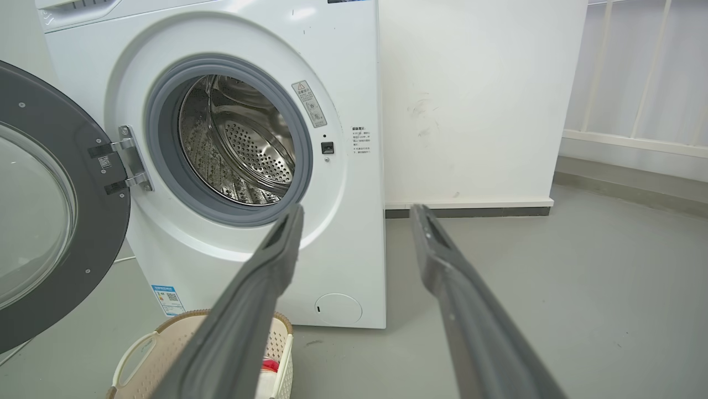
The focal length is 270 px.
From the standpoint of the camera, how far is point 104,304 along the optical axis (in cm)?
86.5

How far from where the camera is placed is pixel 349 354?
0.650 m

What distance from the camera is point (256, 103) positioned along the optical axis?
2.825ft

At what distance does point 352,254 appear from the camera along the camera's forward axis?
1.893 feet

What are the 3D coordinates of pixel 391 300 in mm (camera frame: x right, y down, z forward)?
(117, 303, 792)

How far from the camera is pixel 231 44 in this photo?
448 millimetres

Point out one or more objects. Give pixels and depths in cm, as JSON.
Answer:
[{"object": "white wall", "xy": [470, 100], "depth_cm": 96.9}]

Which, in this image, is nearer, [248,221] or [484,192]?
[248,221]

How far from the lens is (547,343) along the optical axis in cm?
62.7

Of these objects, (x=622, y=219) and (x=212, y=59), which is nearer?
(x=212, y=59)

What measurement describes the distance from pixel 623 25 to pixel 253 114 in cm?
153.3

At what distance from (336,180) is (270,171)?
500 millimetres

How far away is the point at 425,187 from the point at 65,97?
3.453ft

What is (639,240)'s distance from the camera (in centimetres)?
91.0

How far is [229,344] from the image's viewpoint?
0.060 meters

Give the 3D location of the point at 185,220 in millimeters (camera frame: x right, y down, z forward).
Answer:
(-375, 56, 616)

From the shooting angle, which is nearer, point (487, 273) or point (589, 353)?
point (589, 353)

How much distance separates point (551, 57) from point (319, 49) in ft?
2.885
